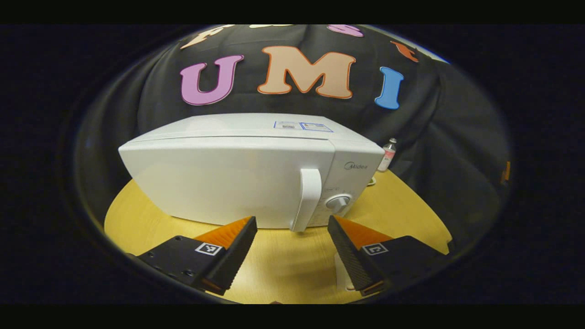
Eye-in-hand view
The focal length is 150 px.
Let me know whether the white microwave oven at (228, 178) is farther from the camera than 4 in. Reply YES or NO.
YES.
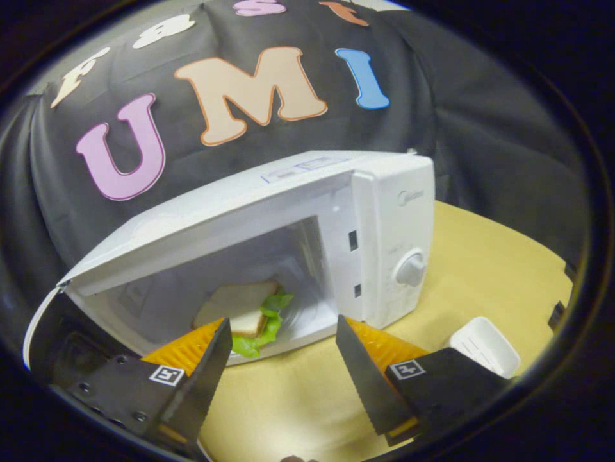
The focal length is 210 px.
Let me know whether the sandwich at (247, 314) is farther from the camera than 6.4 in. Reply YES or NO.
YES.
